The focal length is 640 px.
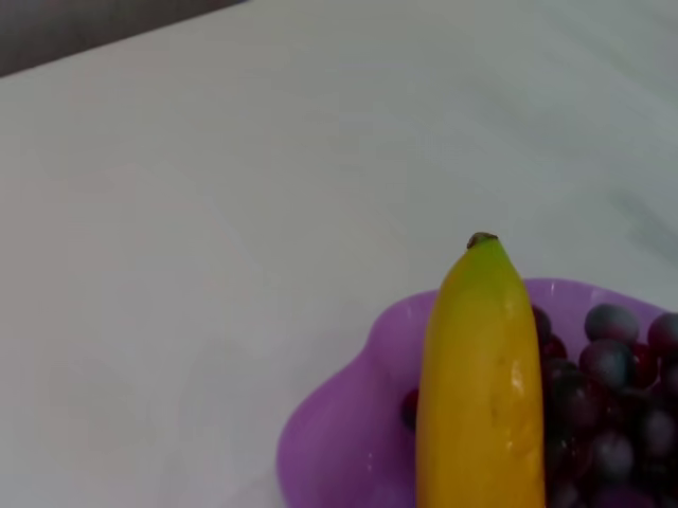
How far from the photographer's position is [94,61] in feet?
1.403

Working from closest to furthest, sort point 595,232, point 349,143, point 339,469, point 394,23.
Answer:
point 339,469 < point 595,232 < point 349,143 < point 394,23

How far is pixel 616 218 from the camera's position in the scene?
363 mm

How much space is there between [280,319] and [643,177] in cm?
23.4

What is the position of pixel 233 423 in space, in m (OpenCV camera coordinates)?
(-0.042, 0.072, 0.279)

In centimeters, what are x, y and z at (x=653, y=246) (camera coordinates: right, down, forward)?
(17.3, -0.6, 35.2)

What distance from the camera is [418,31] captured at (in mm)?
469

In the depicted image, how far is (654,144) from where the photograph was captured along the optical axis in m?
0.403

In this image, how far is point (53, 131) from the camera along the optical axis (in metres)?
0.385

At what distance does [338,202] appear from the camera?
361mm

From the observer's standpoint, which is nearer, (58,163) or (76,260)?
(76,260)

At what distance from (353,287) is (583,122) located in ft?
0.653

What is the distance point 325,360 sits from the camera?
11.80 inches

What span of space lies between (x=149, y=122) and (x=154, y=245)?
9.7 cm

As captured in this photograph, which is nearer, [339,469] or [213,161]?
[339,469]

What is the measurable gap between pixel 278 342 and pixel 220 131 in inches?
5.98

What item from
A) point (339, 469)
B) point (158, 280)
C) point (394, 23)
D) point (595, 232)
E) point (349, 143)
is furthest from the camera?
point (394, 23)

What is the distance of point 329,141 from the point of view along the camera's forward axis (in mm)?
392

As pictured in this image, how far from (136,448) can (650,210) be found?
0.981 ft

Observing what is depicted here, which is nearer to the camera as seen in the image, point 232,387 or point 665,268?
point 232,387

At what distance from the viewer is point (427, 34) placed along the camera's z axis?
18.38 inches

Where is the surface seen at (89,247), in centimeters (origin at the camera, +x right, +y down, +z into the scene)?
(-12.5, -0.5, 33.4)

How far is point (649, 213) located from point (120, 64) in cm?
33.9
